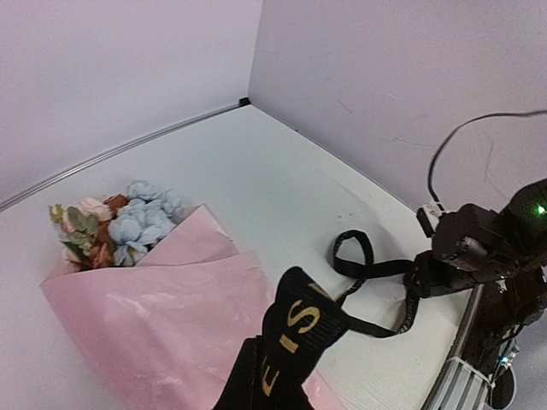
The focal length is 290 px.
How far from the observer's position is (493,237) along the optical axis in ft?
0.781

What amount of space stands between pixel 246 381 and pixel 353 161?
0.659m

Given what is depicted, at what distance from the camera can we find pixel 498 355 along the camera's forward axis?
0.329m

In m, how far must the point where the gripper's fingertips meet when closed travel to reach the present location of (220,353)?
0.234

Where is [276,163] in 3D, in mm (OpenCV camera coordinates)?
(22, -76, 611)

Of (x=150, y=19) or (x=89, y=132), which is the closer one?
(x=150, y=19)

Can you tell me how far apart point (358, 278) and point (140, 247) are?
32.5cm

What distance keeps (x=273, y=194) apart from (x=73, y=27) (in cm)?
47.9

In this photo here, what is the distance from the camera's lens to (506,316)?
13.12 inches

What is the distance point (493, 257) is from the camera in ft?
0.806

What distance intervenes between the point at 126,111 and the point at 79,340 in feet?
1.532

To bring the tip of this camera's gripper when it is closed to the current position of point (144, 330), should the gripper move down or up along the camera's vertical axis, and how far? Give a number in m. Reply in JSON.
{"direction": "down", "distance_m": 0.090}

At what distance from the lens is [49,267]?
350mm

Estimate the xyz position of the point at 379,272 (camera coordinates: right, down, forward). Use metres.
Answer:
(0.187, 0.119, 0.445)

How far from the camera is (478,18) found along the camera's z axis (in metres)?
0.344

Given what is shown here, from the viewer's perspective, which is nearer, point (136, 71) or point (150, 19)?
point (150, 19)

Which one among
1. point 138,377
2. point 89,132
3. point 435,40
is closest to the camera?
point 138,377

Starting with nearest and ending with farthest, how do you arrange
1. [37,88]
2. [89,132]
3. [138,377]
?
[138,377], [37,88], [89,132]

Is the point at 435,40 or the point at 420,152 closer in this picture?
the point at 435,40

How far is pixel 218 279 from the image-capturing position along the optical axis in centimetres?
35.4

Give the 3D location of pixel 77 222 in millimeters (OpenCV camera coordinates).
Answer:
(-268, 32, 353)

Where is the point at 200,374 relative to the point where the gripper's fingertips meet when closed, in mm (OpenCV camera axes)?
(-70, 134, 172)

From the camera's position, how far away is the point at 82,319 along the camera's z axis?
26.5cm

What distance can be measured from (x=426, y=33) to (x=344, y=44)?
0.186 meters

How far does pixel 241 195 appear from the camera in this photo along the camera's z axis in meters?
0.527

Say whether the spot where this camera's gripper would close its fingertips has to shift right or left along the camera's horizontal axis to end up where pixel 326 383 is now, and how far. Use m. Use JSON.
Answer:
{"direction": "right", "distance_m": 0.076}

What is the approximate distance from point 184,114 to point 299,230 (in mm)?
427
